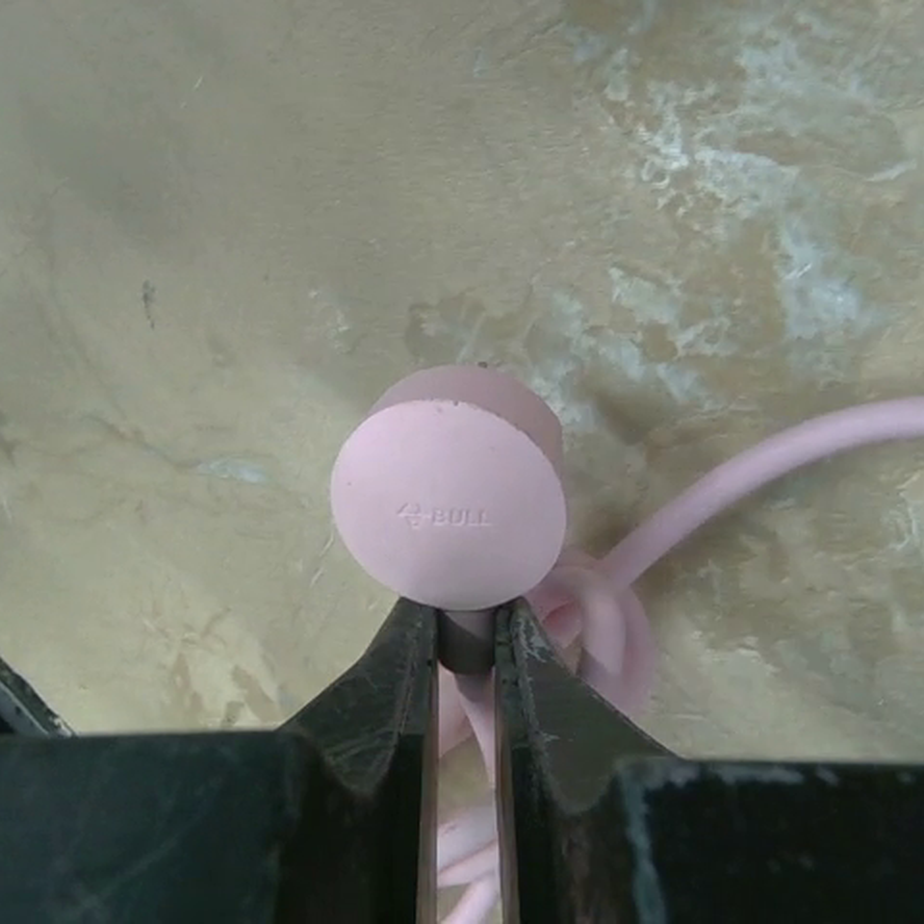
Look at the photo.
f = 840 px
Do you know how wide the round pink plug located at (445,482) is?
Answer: approx. 3.5 centimetres
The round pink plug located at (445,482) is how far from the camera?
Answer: approx. 12.3 centimetres
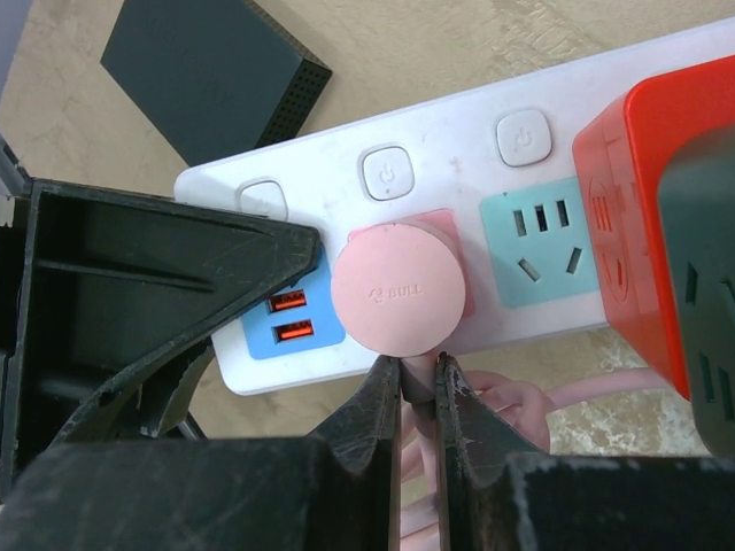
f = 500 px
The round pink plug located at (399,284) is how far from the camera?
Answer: approx. 13.1 centimetres
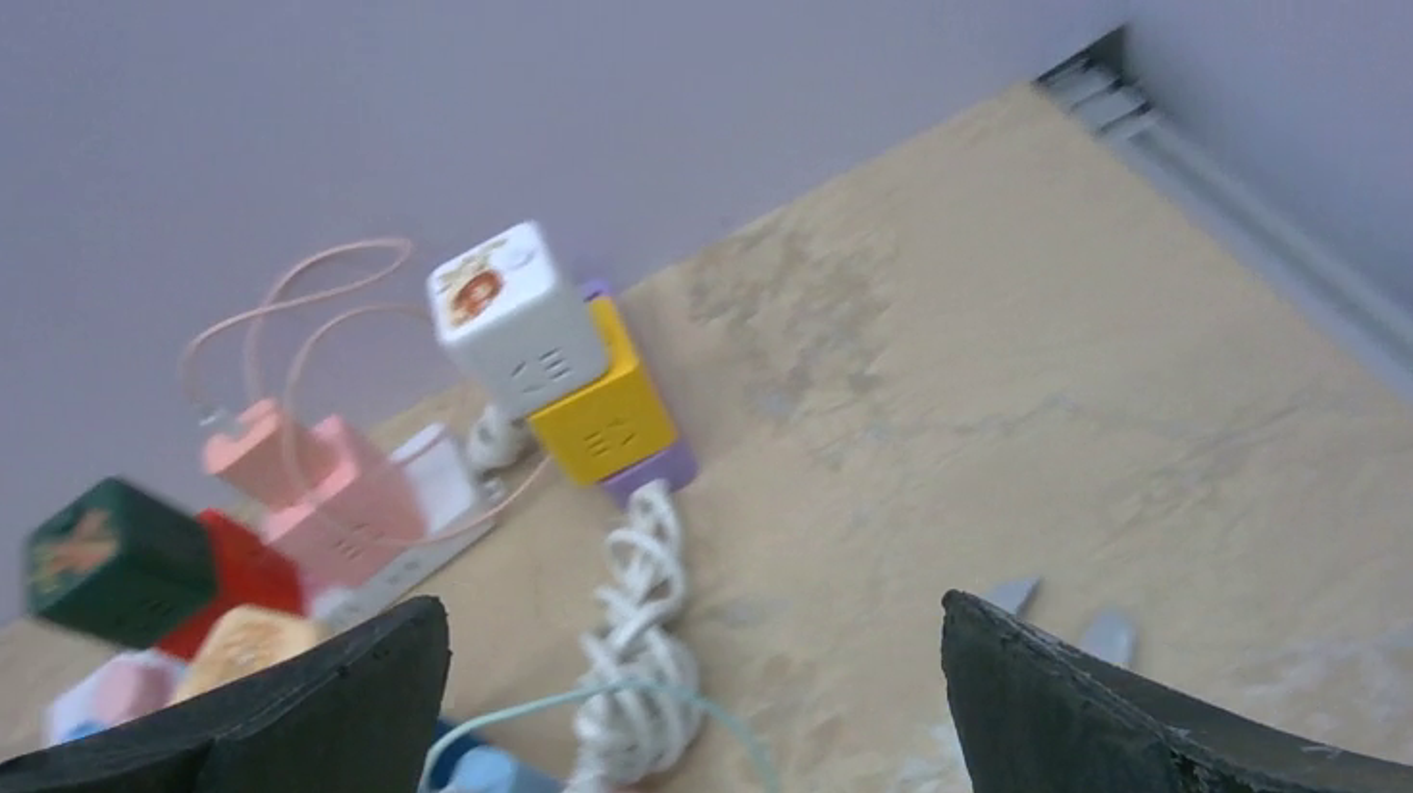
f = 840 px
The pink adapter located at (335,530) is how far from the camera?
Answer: approx. 43.2 centimetres
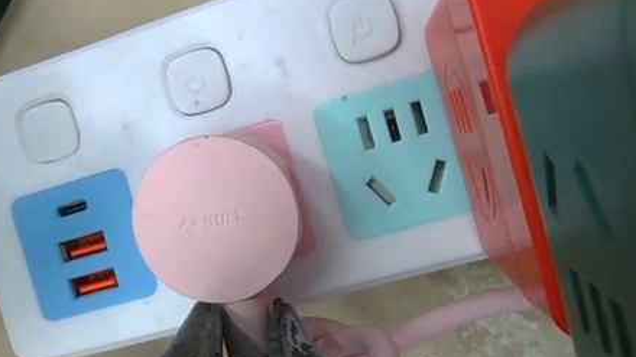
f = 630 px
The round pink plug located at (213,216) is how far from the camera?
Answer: approx. 13.0 centimetres
